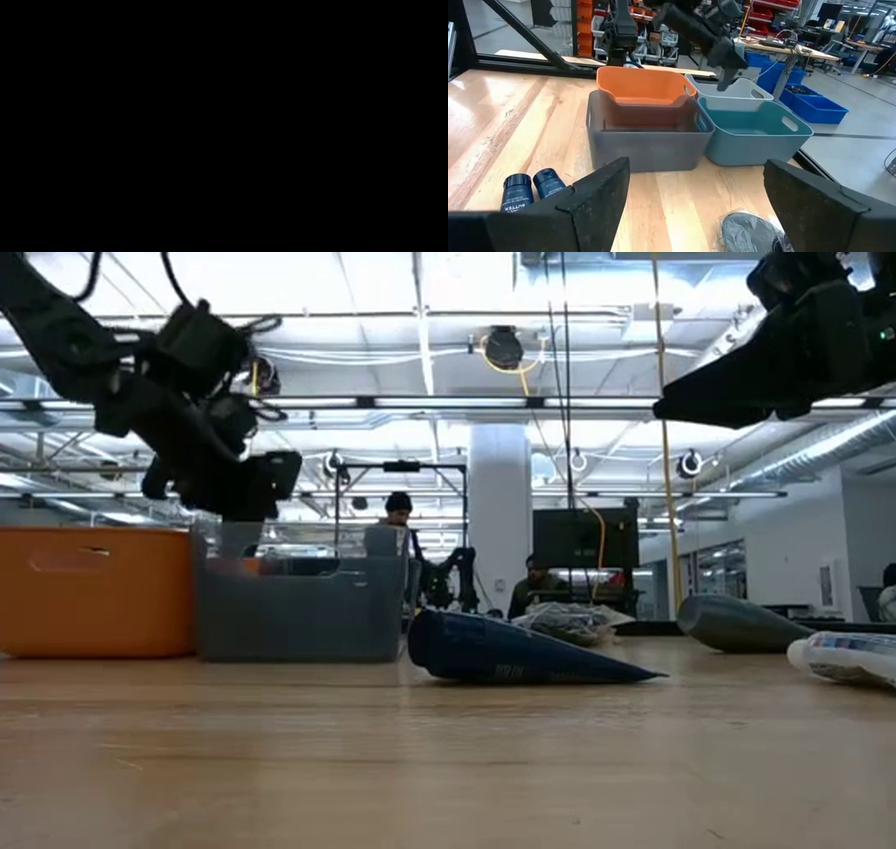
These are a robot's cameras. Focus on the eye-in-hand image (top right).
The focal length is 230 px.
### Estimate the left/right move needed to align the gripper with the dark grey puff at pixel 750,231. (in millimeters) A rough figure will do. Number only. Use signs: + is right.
+87

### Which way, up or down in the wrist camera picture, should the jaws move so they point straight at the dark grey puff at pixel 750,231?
down

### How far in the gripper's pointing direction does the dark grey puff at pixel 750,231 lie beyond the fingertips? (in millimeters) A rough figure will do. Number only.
124

